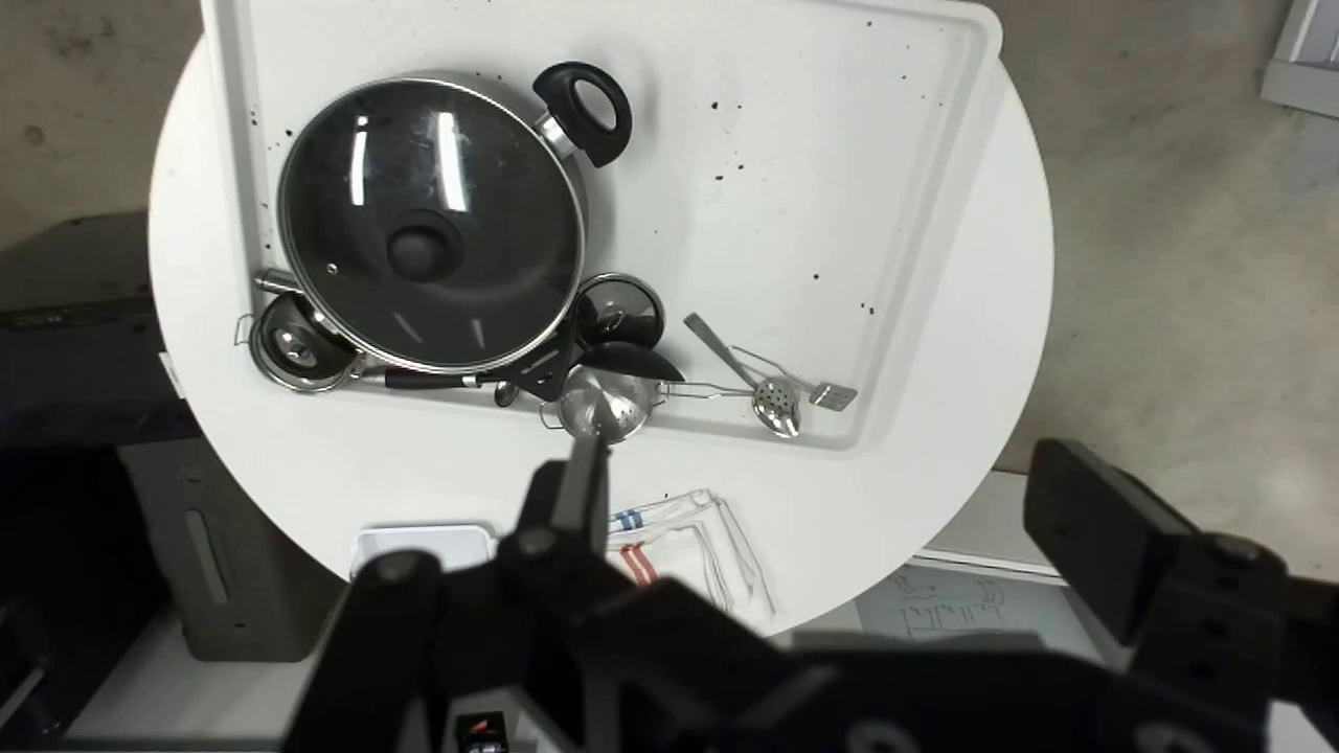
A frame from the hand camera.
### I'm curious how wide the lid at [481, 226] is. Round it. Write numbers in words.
Twenty-four centimetres

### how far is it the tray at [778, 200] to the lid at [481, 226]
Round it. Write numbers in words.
Twenty-seven centimetres

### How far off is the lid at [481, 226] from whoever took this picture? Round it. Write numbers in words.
Sixty-six centimetres

